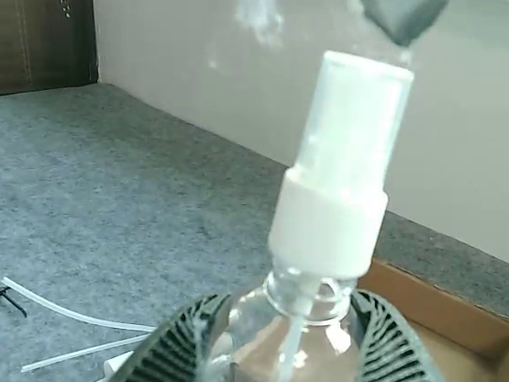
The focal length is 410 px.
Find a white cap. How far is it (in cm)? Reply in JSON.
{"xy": [332, 198], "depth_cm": 8.0}
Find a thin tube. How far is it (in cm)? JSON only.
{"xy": [8, 282], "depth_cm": 31.2}
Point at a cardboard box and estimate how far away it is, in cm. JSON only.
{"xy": [479, 348], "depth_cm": 32.4}
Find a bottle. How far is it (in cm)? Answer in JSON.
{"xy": [282, 368], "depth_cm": 9.3}
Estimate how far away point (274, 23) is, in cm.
49.8
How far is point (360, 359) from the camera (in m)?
0.093
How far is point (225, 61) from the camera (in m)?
0.558
